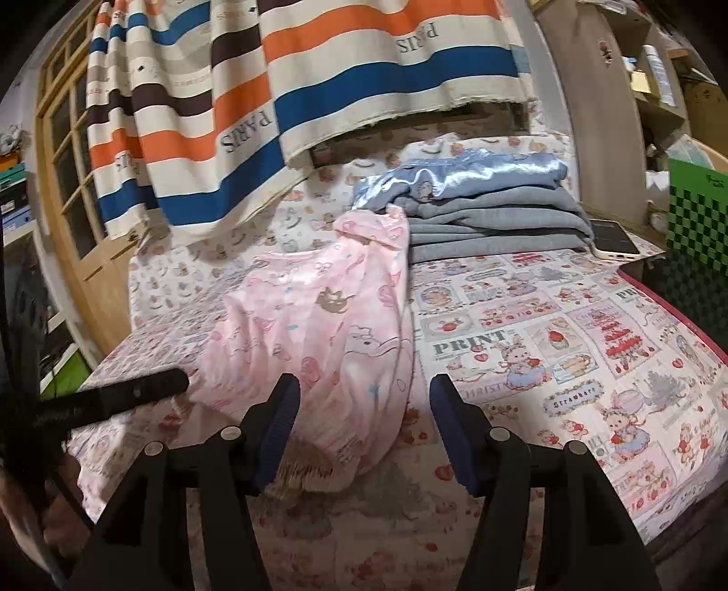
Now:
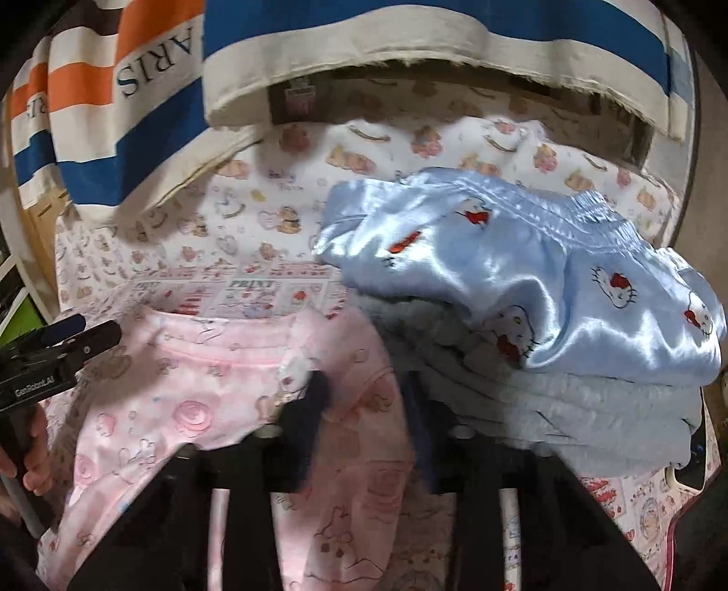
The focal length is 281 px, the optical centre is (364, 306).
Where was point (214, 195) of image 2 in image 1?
[280, 215]
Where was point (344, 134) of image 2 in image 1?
[351, 167]
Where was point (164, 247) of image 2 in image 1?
[242, 258]
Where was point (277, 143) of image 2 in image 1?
[317, 177]
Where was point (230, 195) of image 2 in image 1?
[291, 212]
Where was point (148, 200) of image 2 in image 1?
[239, 218]
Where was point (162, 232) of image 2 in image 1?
[241, 247]
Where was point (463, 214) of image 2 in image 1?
[405, 169]
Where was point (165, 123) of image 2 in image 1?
[249, 171]
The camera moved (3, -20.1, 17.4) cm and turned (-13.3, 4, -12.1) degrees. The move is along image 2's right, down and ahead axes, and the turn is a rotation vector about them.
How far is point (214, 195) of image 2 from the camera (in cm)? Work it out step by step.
In image 1: (280, 215)
Lens distortion: too large to triangulate
Depth by eye ≈ 28.0 cm
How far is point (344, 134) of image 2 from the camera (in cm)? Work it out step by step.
In image 1: (351, 167)
Lens distortion: too large to triangulate
Depth by eye ≈ 23.1 cm
